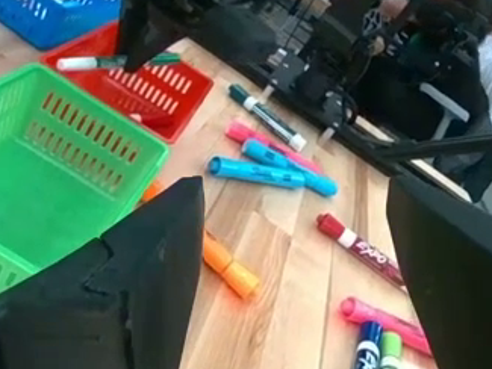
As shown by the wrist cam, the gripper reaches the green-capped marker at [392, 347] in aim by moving down.
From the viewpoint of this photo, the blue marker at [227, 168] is 46.3cm away.
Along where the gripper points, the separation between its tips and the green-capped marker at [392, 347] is 20.0cm.
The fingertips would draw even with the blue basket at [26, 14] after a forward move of 35.5cm.
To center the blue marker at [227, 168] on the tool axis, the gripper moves 3.8cm left and 15.0cm down.
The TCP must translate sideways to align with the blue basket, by 22.2cm left.
